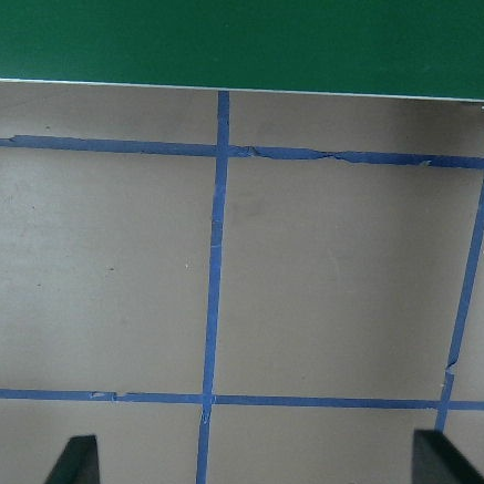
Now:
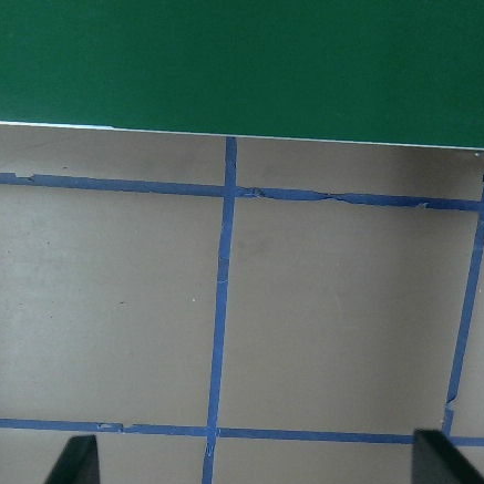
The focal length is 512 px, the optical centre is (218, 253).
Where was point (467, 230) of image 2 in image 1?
[472, 189]
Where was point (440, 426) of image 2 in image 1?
[440, 393]
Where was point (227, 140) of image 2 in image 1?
[219, 94]
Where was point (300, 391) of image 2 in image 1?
[298, 357]
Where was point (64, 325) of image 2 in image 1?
[53, 292]
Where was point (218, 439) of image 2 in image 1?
[214, 406]
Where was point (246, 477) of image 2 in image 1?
[243, 444]
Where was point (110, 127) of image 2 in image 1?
[96, 82]
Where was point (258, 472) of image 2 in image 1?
[255, 439]
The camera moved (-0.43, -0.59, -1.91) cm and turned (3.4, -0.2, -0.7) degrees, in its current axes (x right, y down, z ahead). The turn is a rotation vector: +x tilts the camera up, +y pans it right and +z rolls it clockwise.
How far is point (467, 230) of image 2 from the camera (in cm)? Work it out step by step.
Same point in image 1: (472, 189)
Lens distortion: small
With the camera's turn undone = (472, 189) rotated by (-3.4, 0.2, 0.7) degrees = (473, 223)
Parallax in y = 223 − 230 = -7 px, too small to triangulate
Depth by eye ≈ 47.5 cm
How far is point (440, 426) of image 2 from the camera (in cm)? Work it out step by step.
Same point in image 1: (440, 393)
Lens distortion: small
With the camera's turn undone = (440, 393) rotated by (-3.4, 0.2, 0.7) degrees = (444, 429)
Parallax in x = 444 − 440 = 4 px, too small to triangulate
Depth by eye ≈ 51.7 cm
